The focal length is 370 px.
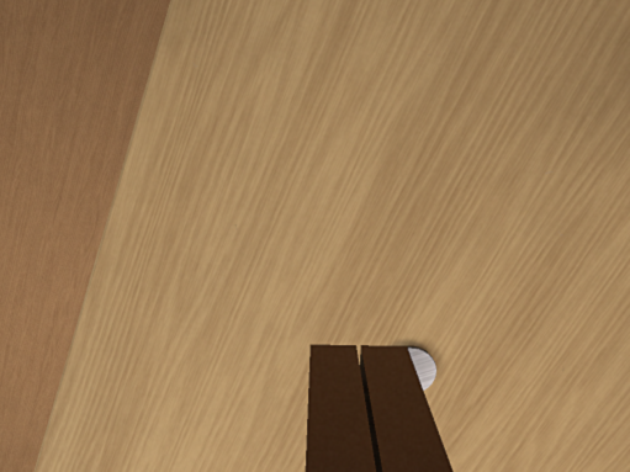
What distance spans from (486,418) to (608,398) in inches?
2.06

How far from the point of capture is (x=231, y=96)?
0.137 metres

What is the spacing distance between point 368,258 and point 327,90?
6.6 centimetres

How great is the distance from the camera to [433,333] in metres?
0.159

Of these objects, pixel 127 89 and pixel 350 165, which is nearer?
pixel 350 165

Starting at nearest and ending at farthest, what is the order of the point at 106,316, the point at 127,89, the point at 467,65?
the point at 467,65, the point at 106,316, the point at 127,89

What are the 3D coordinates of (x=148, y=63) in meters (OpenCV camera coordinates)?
(-0.395, -0.410, 0.887)

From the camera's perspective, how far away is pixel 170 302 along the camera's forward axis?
0.529 feet

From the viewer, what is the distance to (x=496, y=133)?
0.136 meters

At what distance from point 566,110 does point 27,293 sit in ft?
4.349

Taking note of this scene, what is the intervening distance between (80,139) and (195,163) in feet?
3.253

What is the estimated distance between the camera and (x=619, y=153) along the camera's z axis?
13.6 centimetres

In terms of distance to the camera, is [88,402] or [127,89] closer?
[88,402]

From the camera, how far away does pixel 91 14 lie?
0.864 metres

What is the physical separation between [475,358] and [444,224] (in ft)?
0.203

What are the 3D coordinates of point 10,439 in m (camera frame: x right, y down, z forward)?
(-0.994, 0.664, 1.220)

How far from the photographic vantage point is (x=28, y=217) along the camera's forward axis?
1007mm

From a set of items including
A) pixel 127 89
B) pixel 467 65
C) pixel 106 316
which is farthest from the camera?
pixel 127 89

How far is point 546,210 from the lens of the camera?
0.143 metres

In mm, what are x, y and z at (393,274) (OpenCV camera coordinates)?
(32, 16, 153)

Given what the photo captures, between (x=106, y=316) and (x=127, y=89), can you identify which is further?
(x=127, y=89)

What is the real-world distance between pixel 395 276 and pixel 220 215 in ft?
0.247

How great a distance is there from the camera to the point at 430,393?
16.8 cm
